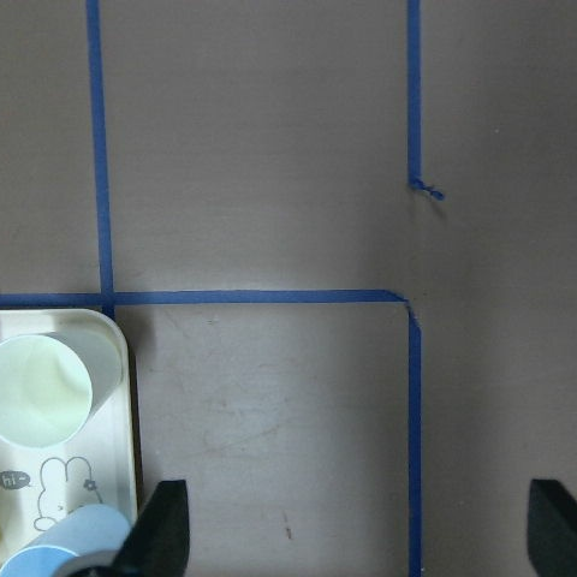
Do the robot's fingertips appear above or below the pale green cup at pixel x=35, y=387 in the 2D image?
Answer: Below
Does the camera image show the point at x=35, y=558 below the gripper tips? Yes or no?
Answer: Yes
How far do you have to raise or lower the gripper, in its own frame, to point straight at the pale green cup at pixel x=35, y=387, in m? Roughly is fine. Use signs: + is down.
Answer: 0.05
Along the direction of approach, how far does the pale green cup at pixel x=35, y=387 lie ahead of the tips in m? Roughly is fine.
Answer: 0.27
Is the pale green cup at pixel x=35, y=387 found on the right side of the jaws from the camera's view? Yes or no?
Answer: No
